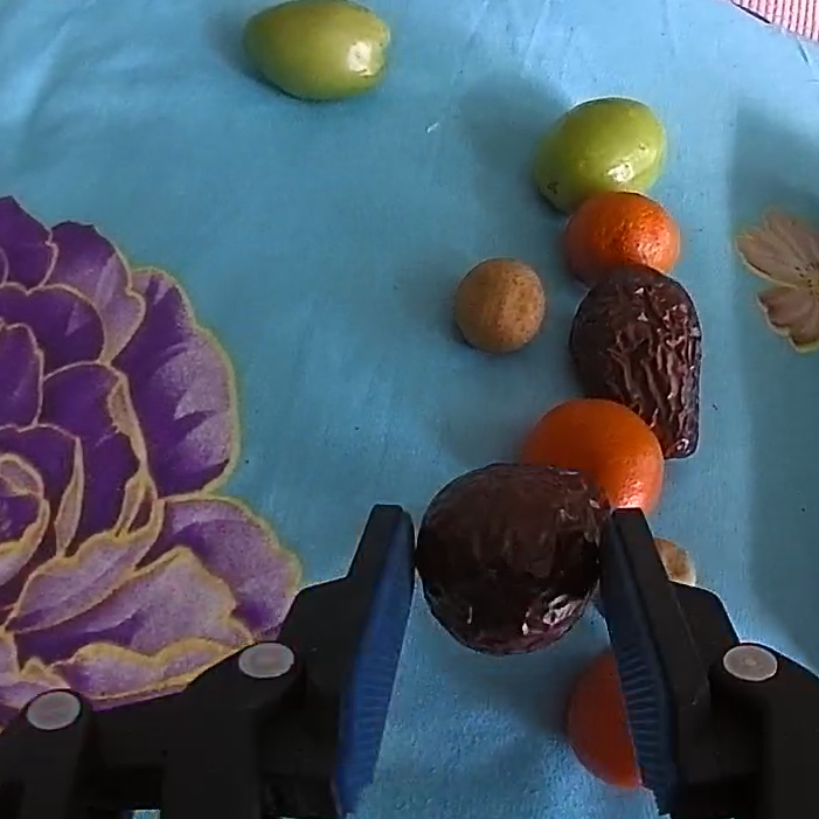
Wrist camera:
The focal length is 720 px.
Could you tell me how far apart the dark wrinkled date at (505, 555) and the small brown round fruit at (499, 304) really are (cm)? about 8.9 cm
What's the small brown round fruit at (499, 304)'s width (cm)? about 2.6 cm
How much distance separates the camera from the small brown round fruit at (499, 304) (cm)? about 19.1 cm
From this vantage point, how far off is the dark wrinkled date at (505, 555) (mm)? about 114 mm
